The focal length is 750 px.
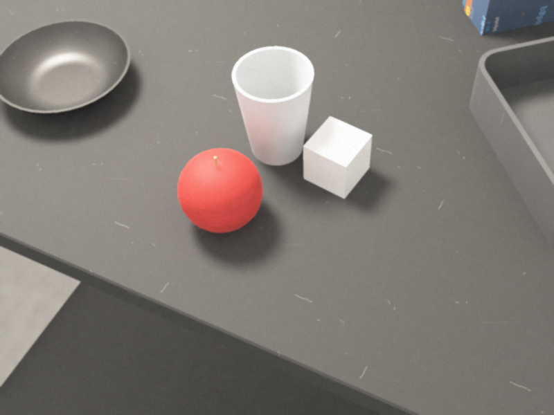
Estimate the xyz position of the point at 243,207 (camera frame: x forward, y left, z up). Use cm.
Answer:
(68.8, 3.1, 0.0)

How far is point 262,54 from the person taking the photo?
74.5 cm

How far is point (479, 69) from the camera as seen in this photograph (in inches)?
30.55

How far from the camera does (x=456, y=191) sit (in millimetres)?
752

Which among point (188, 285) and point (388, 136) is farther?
point (388, 136)

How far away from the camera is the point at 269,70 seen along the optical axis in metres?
0.759

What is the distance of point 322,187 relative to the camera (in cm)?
76.2

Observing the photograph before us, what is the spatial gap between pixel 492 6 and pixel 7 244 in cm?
59.7

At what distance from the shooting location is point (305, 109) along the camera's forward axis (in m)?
0.731

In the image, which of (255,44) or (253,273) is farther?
(255,44)

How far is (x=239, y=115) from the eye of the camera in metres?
0.831

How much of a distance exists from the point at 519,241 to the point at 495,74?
20.5cm

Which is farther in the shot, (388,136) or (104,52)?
(104,52)

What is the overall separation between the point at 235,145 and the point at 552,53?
1.176 feet

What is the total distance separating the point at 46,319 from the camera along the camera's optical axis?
161.3 cm

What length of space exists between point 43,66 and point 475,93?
19.63 inches

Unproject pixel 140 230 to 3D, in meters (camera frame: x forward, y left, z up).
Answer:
(0.738, 0.134, -0.023)
